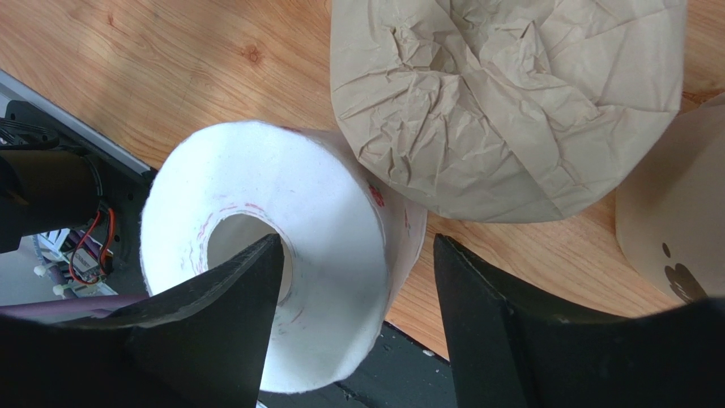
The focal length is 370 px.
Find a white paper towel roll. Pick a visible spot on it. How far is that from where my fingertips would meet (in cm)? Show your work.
Where the fingertips would meet: at (356, 245), depth ≈ 14.9 cm
White paper towel roll: at (340, 221), depth ≈ 12.4 cm
Forward = object depth - fingertip depth = 12.4 - 14.9 = -2.5 cm
Right of the fingertips ≈ -0.5 cm
Down from the fingertips ≈ -1.1 cm
Straight-line distance = √(forward² + right² + down²) = √((-2.5)² + (-0.5)² + (-1.1)²) = 2.8 cm
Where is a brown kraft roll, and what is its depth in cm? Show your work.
Position in the image: (502, 111)
Edge pixels: (333, 111), (678, 111)
Apparent size = 678 - 333 = 345 px
Real size ≈ 9.6 cm
Distance from the camera = focal length · real size / apparent size = 370 · 9.6 / 345 = 10.3 cm
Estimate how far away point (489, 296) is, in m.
0.085
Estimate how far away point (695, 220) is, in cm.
12.3
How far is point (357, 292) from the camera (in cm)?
12.6
